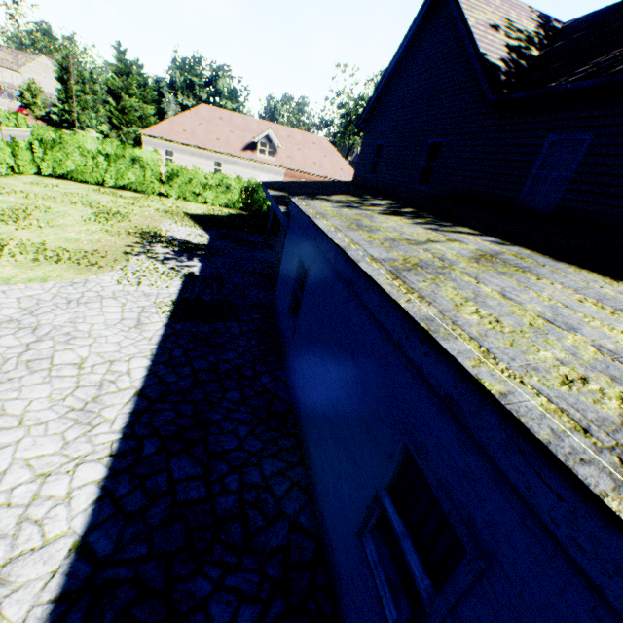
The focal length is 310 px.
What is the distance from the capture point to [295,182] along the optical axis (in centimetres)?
1691

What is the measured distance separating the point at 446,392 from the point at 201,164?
38561mm

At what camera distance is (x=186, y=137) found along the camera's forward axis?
33.3m

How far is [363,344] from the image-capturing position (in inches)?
138

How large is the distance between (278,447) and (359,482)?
2.31 meters

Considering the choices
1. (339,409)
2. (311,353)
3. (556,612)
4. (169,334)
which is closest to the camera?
(556,612)

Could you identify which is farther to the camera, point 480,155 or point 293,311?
point 480,155

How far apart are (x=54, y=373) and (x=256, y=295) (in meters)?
5.97

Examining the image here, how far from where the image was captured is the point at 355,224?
5.38 meters

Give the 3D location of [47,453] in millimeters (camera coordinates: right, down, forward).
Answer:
(-3675, 1970, 4332)

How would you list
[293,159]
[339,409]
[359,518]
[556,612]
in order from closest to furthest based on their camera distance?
[556,612] < [359,518] < [339,409] < [293,159]

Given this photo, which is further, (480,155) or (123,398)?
(480,155)

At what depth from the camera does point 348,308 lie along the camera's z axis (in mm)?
4051

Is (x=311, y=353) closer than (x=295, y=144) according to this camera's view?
Yes

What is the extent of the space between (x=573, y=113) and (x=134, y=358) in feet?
34.2

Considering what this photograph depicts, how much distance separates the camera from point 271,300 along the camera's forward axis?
10.5m

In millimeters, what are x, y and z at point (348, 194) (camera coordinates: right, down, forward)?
(1521, -4886, 12977)

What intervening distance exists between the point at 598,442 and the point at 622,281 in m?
2.79

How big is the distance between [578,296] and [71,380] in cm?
740

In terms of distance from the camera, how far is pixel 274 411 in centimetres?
598

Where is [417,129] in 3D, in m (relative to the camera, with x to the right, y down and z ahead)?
(4.10, -7.05, 12.09)

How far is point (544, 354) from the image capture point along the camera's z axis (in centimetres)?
200

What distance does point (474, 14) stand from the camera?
31.6ft
